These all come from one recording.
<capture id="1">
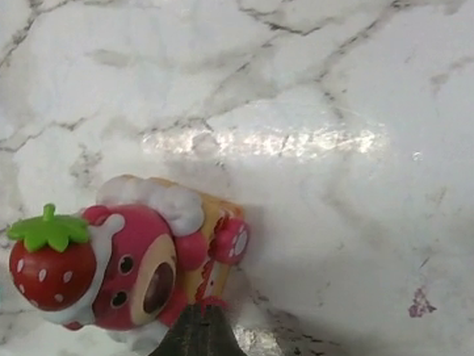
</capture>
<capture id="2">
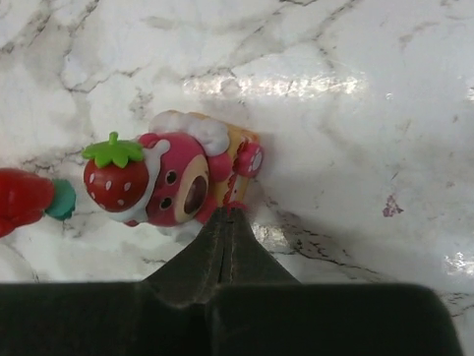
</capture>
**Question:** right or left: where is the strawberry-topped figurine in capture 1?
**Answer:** left

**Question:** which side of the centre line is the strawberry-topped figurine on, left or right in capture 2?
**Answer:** left

